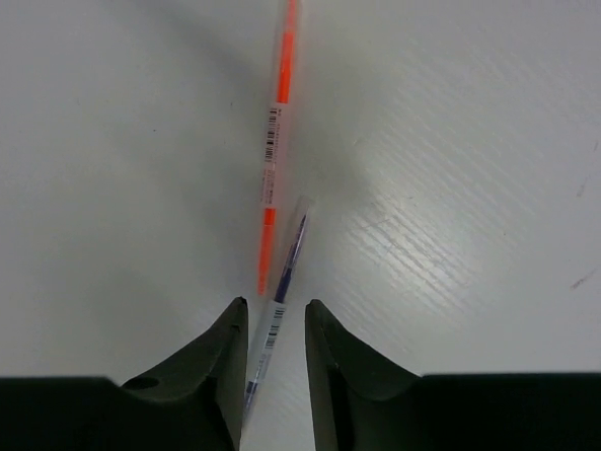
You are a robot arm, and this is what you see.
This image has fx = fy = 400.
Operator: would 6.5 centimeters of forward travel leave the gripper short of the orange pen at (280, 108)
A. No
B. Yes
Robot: B.
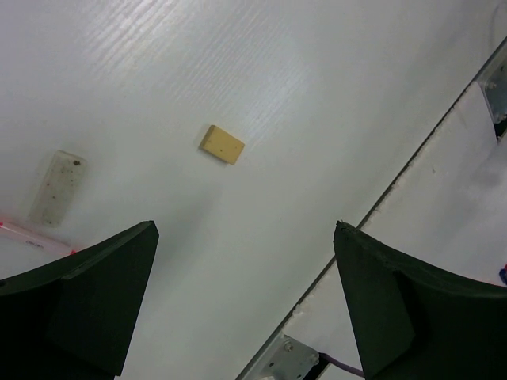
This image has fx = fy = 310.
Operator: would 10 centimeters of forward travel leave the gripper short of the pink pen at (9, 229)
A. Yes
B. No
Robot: B.
